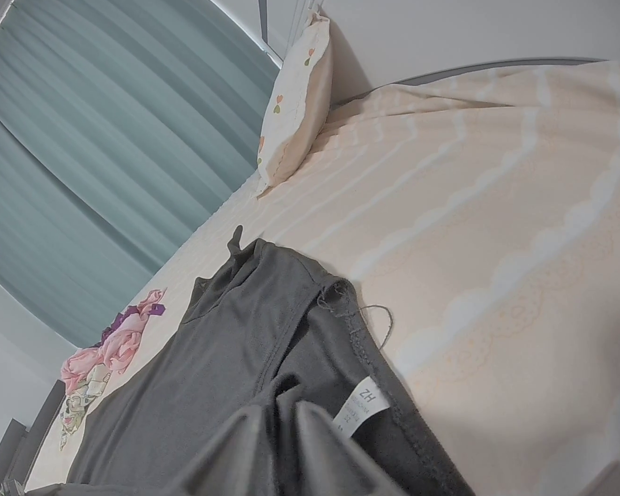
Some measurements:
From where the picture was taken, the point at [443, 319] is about 4 inches away.
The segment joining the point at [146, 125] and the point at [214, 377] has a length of 65 inches.
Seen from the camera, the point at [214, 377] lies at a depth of 7 inches.
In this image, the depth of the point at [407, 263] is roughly 6 inches.
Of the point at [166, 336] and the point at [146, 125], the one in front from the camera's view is the point at [166, 336].
